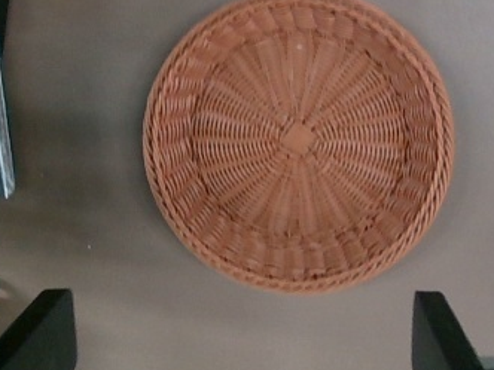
how much further does the gripper need to advance to be level with the basket at column 301, row 140
Use a full sentence.
Projected onto the approach axis, the distance from the fingertips to the basket at column 301, row 140 comes to 422mm.

Could you work out how far sideways the hand must move to line up with the basket at column 301, row 140? Use a full sentence.
I need to move sideways to line up with the basket at column 301, row 140, and the move is 25mm to the right.

